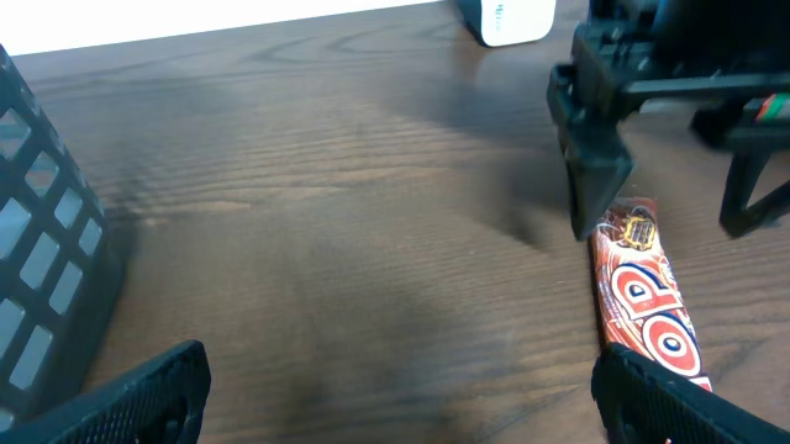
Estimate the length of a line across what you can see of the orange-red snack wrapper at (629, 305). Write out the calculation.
Real size ≈ 4.5 cm
Endpoints: (601, 314), (678, 290)
Size in the image = √((678 − 601)² + (314 − 290)²) = 81 px
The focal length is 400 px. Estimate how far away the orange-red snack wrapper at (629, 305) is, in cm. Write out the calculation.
Depth = focal length × real size / size in the image = 400 × 4.5 / 81 = 22.2 cm
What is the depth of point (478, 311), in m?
0.239
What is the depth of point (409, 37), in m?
0.486
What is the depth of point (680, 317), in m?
0.215
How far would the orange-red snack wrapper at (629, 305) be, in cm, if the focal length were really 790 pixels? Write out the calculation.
Depth = focal length × real size / size in the image = 790 × 4.5 / 81 = 43.9 cm
